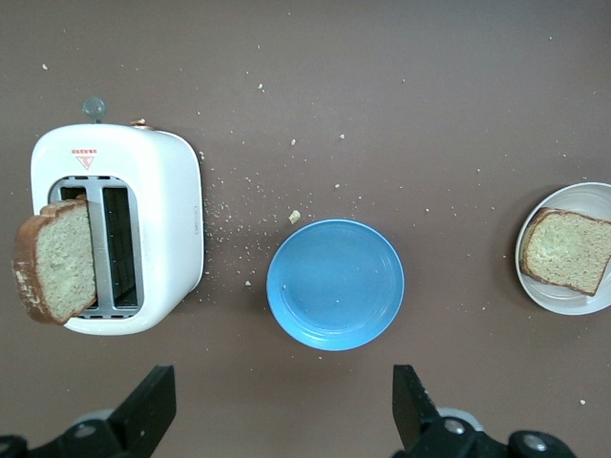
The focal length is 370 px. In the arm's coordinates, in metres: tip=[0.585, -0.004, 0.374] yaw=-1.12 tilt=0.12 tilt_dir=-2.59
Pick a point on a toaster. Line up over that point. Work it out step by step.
Toaster: at (136, 172)
Going straight down, the gripper lands at: (298, 222)
Error right in the picture ≈ -0.154 m
Error up in the picture ≈ 0.081 m
Picture right, in the arm's axes = (cos(yaw), sin(yaw)) = (cos(-1.12), sin(-1.12)) = (0.436, -0.900)
Picture up, in the arm's axes = (-sin(yaw), cos(yaw)) = (0.900, 0.436)
Move = error right × picture right + error up × picture up = -0.154 × (0.436, -0.900) + 0.081 × (0.900, 0.436) = (0.006, 0.174) m
Target = tip + move = (0.585, -0.004) + (0.006, 0.174) = (0.591, 0.170) m
Length of the move = √(0.006² + 0.174²) = 0.174 m
Already lined up (within 0.02 m)? 0.174 ≥ 0.02, so no
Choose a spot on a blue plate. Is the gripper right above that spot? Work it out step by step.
Blue plate: at (336, 281)
Going straight down, the gripper lands at: (298, 222)
Error right in the picture ≈ 0.054 m
Error up in the picture ≈ -0.090 m
Picture right, in the arm's axes = (cos(yaw), sin(yaw)) = (cos(-1.12), sin(-1.12)) = (0.436, -0.900)
Picture up, in the arm's axes = (-sin(yaw), cos(yaw)) = (0.900, 0.436)
Move = error right × picture right + error up × picture up = 0.054 × (0.436, -0.900) + (-0.090) × (0.900, 0.436) = (-0.057, -0.088) m
Target = tip + move = (0.585, -0.004) + (-0.057, -0.088) = (0.528, -0.092) m
Length of the move = √((-0.057)² + (-0.088)²) = 0.105 m
Lined up (within 0.02 m)? 0.105 ≥ 0.02, so no
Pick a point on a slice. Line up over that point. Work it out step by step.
Slice: at (53, 276)
Going straight down, the gripper lands at: (298, 222)
Error right in the picture ≈ -0.211 m
Error up in the picture ≈ -0.005 m
Picture right, in the arm's axes = (cos(yaw), sin(yaw)) = (cos(-1.12), sin(-1.12)) = (0.436, -0.900)
Picture up, in the arm's axes = (-sin(yaw), cos(yaw)) = (0.900, 0.436)
Move = error right × picture right + error up × picture up = -0.211 × (0.436, -0.900) + (-0.005) × (0.900, 0.436) = (-0.096, 0.188) m
Target = tip + move = (0.585, -0.004) + (-0.096, 0.188) = (0.489, 0.184) m
Length of the move = √((-0.096)² + 0.188²) = 0.211 m
Already lined up (within 0.02 m)? 0.211 ≥ 0.02, so no
